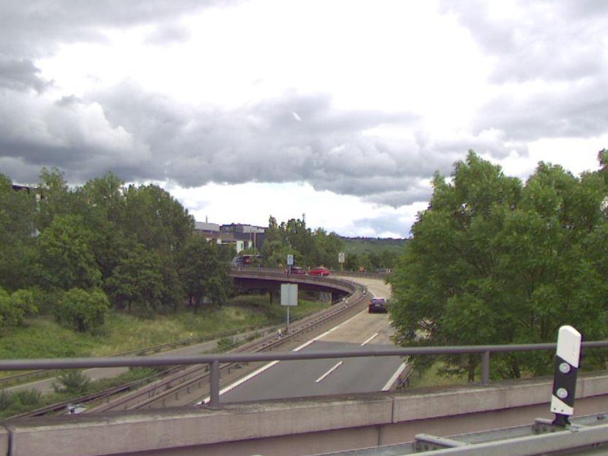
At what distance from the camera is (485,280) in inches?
744

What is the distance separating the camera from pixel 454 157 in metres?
21.9

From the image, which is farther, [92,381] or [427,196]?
[92,381]

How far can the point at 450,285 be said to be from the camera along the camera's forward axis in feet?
78.3

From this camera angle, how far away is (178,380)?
32276 mm

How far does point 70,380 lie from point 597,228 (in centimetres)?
3520

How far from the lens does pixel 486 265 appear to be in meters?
22.0

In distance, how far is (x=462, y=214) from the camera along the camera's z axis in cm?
2333

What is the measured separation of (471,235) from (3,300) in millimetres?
60746

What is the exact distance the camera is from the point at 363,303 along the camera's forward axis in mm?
71467

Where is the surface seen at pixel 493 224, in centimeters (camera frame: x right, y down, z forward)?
(476, -2, 1942)

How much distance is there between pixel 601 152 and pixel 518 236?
3.63 metres

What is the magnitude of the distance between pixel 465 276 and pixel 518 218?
2.31 m

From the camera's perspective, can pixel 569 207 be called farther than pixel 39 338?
No

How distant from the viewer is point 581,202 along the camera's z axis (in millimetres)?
19015

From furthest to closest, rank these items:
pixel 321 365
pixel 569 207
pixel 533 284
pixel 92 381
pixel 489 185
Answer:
pixel 92 381
pixel 321 365
pixel 489 185
pixel 569 207
pixel 533 284

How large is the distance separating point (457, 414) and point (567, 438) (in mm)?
1547

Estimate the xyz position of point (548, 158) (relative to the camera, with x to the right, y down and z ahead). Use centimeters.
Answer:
(657, -175, 2108)

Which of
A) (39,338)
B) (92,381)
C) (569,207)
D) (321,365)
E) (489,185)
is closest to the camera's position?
(569,207)

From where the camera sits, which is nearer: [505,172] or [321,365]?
[505,172]

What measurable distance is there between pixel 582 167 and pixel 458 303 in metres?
4.93

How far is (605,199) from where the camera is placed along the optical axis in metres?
19.2

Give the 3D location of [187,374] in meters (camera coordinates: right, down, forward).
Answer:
(-5.60, 6.74, 33.07)
